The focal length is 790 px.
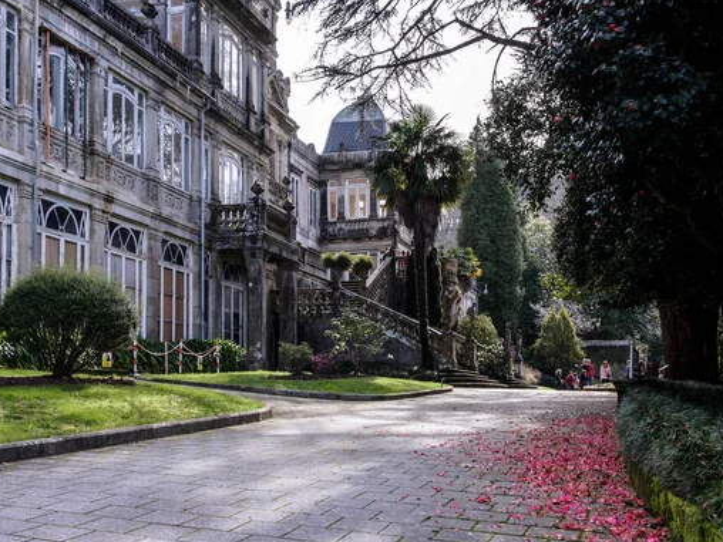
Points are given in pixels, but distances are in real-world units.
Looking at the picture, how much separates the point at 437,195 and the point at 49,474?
80.7 feet

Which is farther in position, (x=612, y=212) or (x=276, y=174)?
(x=276, y=174)

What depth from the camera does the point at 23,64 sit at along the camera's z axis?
17.6 meters

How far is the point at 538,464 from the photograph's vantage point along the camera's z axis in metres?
8.28

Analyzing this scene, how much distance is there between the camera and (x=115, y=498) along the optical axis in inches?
237

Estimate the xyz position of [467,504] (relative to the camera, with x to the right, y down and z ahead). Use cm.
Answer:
(83, 183, 623)

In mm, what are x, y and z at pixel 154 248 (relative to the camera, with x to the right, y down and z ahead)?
(-6284, -691, 23839)

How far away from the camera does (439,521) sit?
556 cm

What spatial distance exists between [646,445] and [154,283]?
19.7 m

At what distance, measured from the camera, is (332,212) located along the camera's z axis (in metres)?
46.2

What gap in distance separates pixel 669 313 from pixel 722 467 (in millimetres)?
13054

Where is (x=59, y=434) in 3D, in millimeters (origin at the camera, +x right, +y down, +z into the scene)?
(-3383, 1831, 8756)

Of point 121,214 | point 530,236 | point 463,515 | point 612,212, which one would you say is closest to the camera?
point 463,515

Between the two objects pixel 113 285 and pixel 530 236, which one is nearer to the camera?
pixel 113 285

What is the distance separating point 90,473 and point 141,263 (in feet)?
54.8

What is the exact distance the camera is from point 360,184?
1808 inches

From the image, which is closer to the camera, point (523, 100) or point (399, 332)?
point (523, 100)

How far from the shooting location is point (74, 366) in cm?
1295

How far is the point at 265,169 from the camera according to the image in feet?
111

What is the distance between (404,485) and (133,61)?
1903cm

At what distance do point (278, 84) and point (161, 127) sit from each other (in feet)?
46.9

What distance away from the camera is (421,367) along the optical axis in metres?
29.6

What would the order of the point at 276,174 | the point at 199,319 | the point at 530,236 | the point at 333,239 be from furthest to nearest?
the point at 530,236 → the point at 333,239 → the point at 276,174 → the point at 199,319
